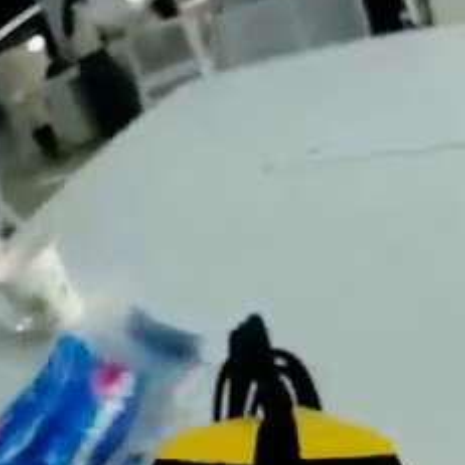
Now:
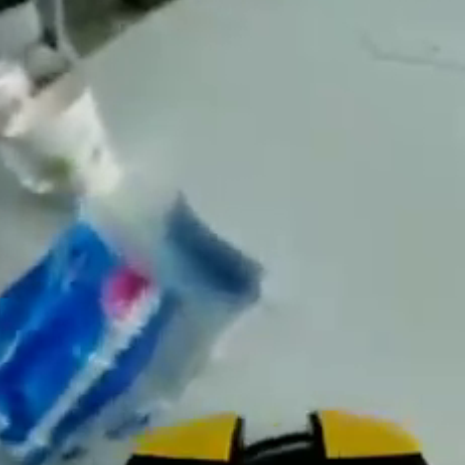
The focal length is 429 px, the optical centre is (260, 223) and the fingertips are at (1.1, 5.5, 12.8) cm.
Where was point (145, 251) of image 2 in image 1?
[117, 348]
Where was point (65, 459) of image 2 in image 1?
out of view
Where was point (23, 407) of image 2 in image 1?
out of view
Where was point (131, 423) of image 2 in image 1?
[132, 463]
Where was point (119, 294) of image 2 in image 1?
[103, 382]
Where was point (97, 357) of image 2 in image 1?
[96, 426]
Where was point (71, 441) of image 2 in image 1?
out of view
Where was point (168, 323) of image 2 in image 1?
[144, 391]
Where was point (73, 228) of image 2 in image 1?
[62, 339]
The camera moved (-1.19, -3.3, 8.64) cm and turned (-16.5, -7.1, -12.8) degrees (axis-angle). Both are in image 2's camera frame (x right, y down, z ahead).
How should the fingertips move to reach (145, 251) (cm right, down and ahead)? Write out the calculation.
Same point in image 1: (117, 348)
Lens distortion: too large to triangulate
Depth ~ 24.8 cm
Right of the camera ~ -6.8 cm
Down from the camera ~ 1.7 cm
Offset = (right, down, depth) - fingertips = (-6.8, 1.7, 24.8) - (1.1, 5.5, 12.8) = (-7.9, -3.8, 12.0) cm
Between the fingers? no
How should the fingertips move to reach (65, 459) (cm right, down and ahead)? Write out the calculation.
Same point in image 1: out of view, so can't triangulate
Depth ~ 16.5 cm
Right of the camera ~ -9.2 cm
Down from the camera ~ 11.2 cm
Offset = (right, down, depth) - fingertips = (-9.2, 11.2, 16.5) - (1.1, 5.5, 12.8) = (-10.3, 5.7, 3.7) cm
Between the fingers? no
